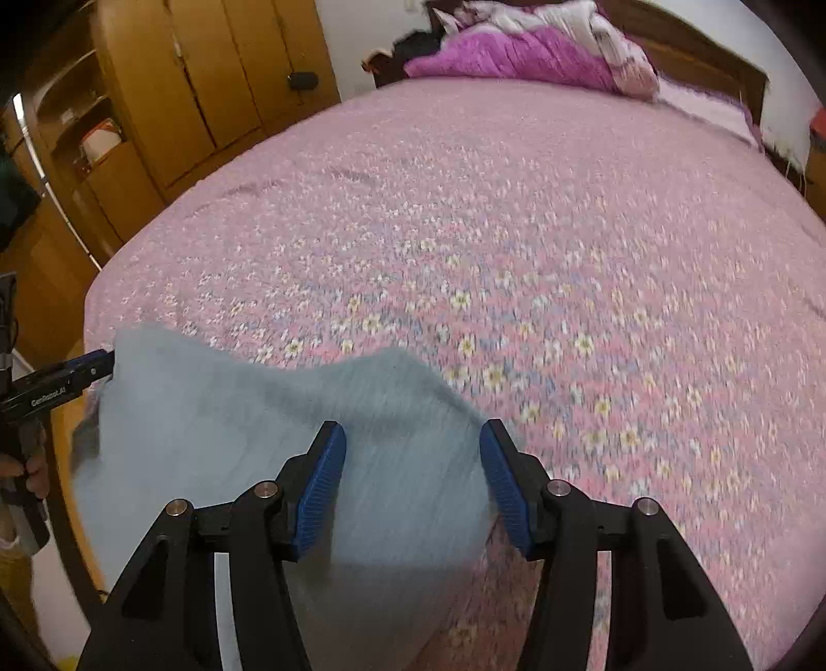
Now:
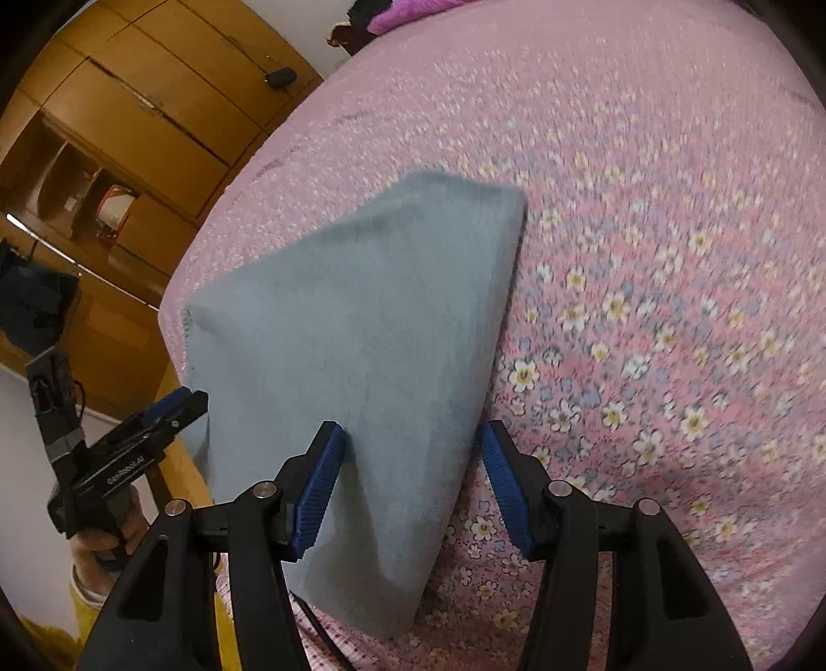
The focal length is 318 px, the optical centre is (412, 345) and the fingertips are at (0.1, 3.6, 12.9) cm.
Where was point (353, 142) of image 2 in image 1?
[340, 214]
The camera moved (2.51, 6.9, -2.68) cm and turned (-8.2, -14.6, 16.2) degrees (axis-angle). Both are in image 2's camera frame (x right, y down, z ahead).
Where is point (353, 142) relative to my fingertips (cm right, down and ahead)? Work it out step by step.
Same point in image 1: (340, 214)
Lens distortion: too large to triangulate
Estimated depth ≈ 24.8 cm
Right of the camera ≈ -5.4 cm
Down from the camera ≈ -18.9 cm
From the fingertips = (right, down, depth) - fingertips = (-5.4, -18.9, 24.8) - (0.1, 3.6, 12.9) = (-5.5, -22.5, 11.9) cm
Between the fingers? no
